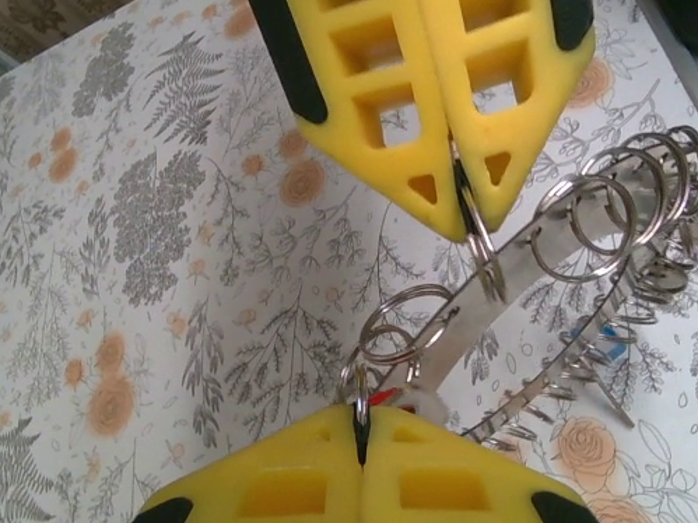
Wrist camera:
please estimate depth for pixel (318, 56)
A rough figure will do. 0.09 meters
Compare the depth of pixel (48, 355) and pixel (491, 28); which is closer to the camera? pixel (491, 28)
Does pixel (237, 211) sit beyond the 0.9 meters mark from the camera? no
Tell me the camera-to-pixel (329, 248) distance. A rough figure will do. 0.38 meters
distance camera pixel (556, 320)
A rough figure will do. 0.30 meters
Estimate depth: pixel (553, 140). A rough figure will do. 0.34 meters
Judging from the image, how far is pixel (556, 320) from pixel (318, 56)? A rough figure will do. 0.25 meters
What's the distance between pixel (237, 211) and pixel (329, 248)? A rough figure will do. 0.10 meters
